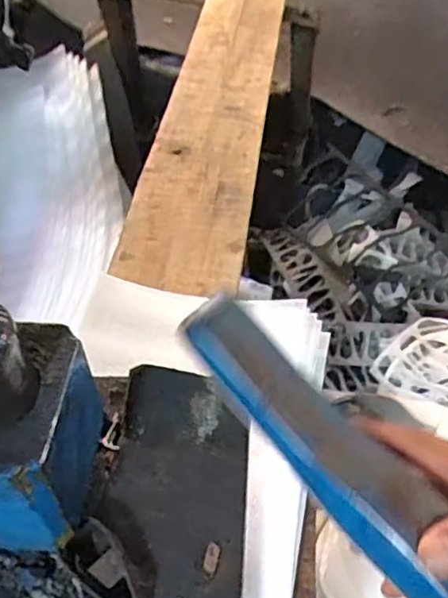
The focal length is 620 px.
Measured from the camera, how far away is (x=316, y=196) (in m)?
1.68

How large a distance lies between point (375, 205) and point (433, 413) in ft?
1.88

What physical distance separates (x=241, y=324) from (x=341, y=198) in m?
1.43

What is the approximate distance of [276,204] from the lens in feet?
5.49

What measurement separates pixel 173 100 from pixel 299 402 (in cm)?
93.5

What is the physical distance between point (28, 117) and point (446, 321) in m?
1.16

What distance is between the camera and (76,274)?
1576 mm

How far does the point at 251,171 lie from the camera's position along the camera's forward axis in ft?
3.17

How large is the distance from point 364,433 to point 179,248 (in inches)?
22.04

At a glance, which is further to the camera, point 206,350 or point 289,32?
point 289,32

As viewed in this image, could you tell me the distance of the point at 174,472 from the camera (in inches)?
19.08

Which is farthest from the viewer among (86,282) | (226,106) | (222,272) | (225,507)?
(86,282)

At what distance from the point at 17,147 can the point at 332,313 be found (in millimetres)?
890

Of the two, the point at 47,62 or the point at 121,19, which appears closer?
the point at 121,19

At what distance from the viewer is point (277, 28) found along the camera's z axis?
4.560ft

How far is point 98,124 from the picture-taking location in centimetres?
168.4

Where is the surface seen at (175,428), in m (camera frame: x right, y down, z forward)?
(-0.040, 0.106, 0.508)

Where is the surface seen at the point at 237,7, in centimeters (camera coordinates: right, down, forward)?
(3.0, -64.9, 141.7)

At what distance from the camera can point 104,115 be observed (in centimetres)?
167.8

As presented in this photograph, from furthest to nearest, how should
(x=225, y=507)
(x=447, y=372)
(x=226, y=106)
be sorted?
(x=447, y=372) > (x=226, y=106) > (x=225, y=507)

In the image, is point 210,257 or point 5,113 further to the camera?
point 5,113

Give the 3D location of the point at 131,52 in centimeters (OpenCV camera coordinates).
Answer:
(-24.5, -65.3, 169.5)

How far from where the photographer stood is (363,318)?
60.26 inches
